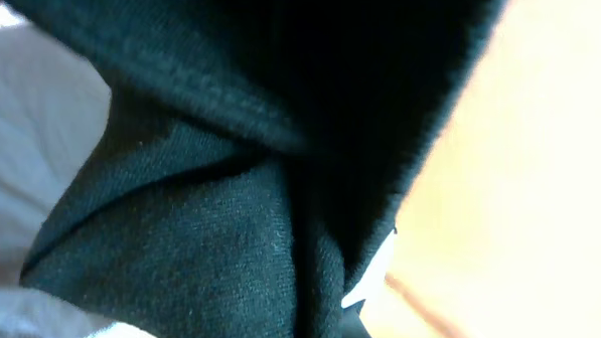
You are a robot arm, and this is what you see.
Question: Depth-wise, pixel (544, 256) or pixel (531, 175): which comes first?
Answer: Looks like pixel (531, 175).

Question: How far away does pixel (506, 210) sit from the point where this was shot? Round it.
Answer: That's 36 cm.

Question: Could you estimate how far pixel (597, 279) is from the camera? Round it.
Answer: Somewhere near 39 cm.

